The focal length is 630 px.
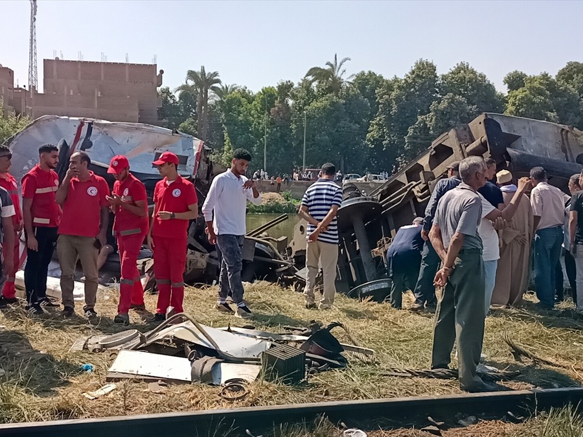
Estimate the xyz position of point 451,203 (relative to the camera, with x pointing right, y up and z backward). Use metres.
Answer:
(1.24, 0.12, -4.90)

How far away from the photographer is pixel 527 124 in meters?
10.3

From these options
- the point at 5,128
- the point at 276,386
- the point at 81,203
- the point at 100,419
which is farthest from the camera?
the point at 5,128

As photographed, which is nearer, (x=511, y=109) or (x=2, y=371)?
(x=2, y=371)

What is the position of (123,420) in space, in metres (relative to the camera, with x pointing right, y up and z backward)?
(-1.03, -1.24, -3.88)

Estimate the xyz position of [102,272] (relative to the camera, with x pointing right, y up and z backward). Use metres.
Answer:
(-3.08, -0.89, -10.25)

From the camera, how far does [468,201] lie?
15.6 feet

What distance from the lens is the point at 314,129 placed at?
56141 mm

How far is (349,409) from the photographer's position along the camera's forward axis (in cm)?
429

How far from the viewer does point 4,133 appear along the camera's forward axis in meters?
41.7

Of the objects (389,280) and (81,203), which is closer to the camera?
(81,203)

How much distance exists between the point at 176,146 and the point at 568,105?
4576 cm

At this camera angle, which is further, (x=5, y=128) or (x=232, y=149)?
(x=232, y=149)

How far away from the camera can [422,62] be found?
5239 cm

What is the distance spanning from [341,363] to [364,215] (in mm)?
5309

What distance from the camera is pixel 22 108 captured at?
63.0m

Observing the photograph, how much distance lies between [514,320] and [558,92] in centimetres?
4715

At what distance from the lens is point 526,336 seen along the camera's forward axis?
6608 mm

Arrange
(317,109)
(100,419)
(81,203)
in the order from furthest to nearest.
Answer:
(317,109)
(81,203)
(100,419)

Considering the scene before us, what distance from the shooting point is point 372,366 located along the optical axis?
209 inches

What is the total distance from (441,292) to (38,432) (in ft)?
10.2

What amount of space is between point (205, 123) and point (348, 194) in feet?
179

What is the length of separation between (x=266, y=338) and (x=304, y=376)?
1048 millimetres
